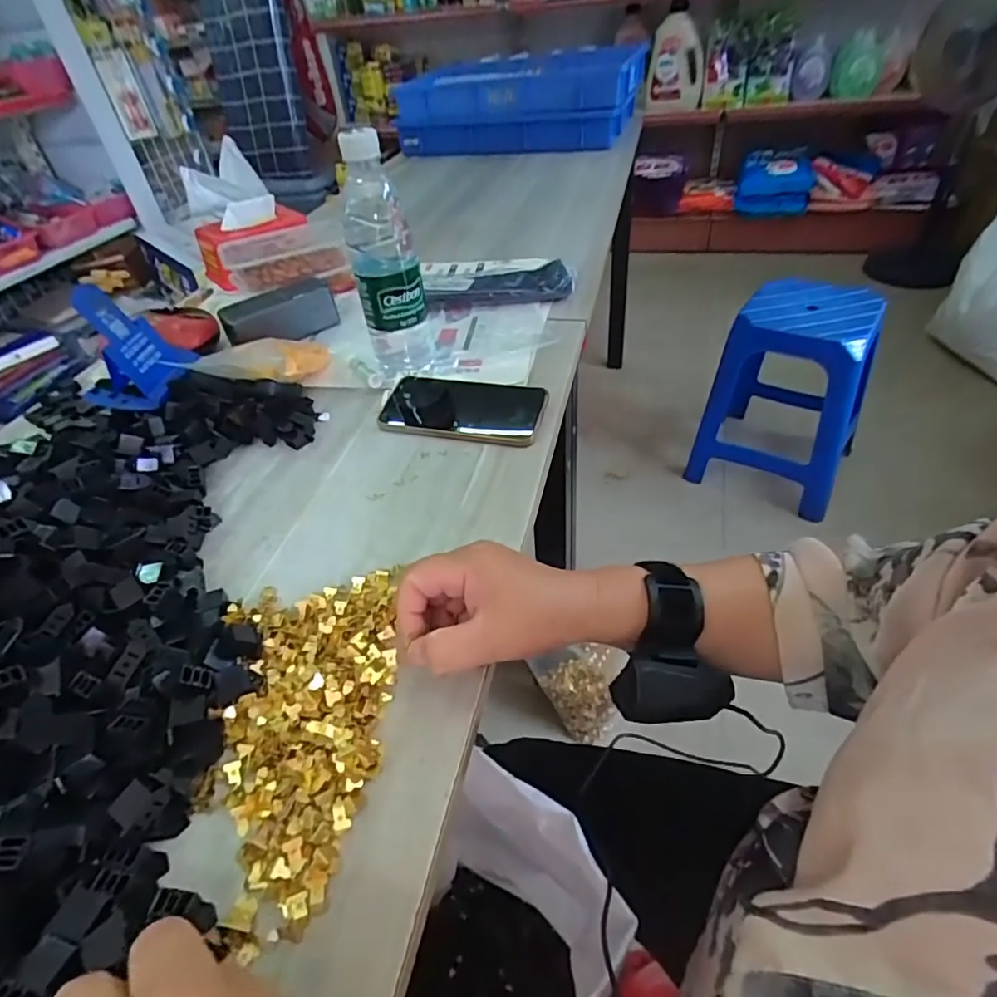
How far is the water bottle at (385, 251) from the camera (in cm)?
54.6
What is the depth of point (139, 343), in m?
0.519
